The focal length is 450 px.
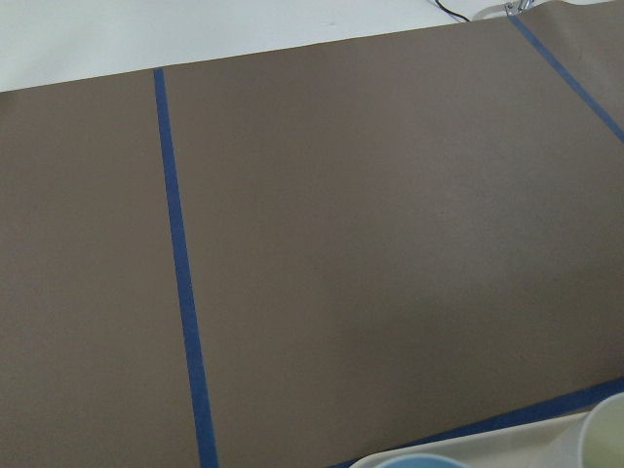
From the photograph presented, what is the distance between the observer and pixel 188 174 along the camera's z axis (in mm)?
379

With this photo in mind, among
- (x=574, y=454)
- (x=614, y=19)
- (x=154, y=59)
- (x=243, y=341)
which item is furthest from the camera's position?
(x=154, y=59)

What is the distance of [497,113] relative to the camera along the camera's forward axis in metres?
0.43

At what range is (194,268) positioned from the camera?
329 mm

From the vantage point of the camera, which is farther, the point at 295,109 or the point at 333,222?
the point at 295,109

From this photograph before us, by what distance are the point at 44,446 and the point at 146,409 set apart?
5.9 cm

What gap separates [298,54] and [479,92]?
0.19 meters

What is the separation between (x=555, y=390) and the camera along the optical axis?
0.928ft

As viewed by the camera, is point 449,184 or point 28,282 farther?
point 449,184

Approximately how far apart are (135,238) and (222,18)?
48.4cm

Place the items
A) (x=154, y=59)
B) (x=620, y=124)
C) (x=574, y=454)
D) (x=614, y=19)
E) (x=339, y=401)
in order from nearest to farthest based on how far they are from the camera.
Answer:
(x=574, y=454) < (x=339, y=401) < (x=620, y=124) < (x=614, y=19) < (x=154, y=59)

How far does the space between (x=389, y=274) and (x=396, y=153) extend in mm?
122

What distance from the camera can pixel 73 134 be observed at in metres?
0.40

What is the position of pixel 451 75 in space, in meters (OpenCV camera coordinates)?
(0.141, -0.163, 0.458)

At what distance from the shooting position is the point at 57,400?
0.28 m

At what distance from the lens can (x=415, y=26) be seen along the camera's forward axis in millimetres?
690

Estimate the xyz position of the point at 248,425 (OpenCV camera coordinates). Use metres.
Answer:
(-0.038, 0.112, 0.269)

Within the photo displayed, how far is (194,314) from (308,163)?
160 millimetres

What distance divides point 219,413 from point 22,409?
119 mm

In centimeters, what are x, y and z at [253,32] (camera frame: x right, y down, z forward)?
(-8.7, -30.3, 67.2)

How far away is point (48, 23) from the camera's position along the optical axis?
0.68m

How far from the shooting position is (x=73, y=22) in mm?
679

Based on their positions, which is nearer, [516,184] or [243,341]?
[243,341]
